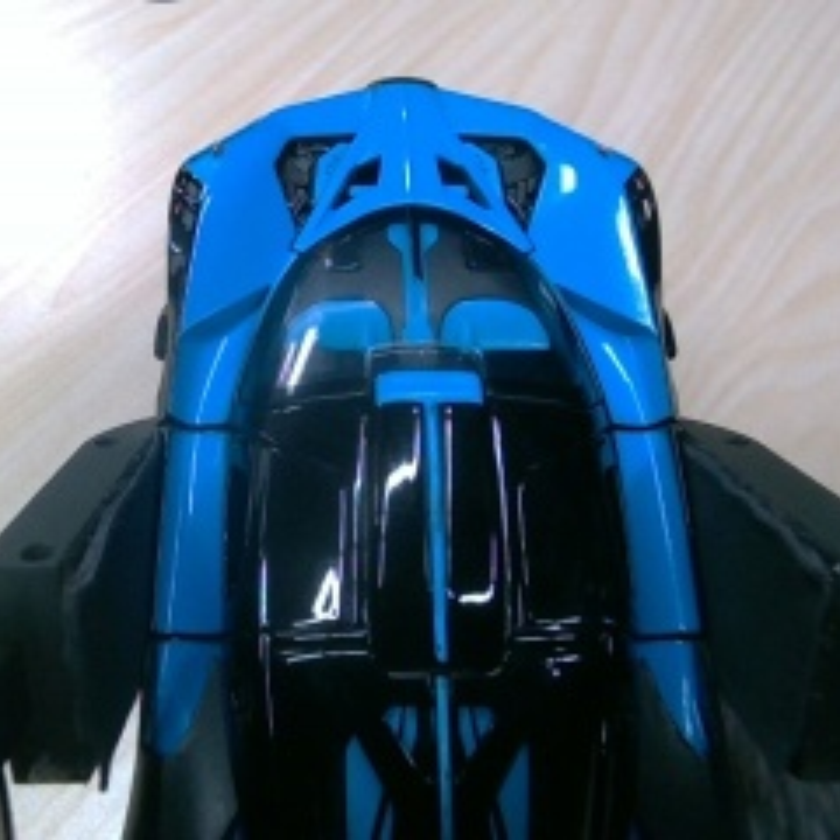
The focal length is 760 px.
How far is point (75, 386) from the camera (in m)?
0.200
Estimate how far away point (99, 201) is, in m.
0.231
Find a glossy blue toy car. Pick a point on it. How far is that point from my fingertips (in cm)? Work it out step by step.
Where the fingertips would meet: pixel (404, 471), depth ≈ 11.4 cm
Glossy blue toy car: pixel (425, 680), depth ≈ 7.3 cm
Ahead = object depth - fingertip depth = 7.3 - 11.4 = -4.1 cm
Right of the fingertips ≈ -0.1 cm
Down from the fingertips ≈ 1.8 cm
Distance = √(ahead² + right² + down²) = √((-4.1)² + (-0.1)² + 1.8²) = 4.5 cm
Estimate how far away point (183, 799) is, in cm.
6.9
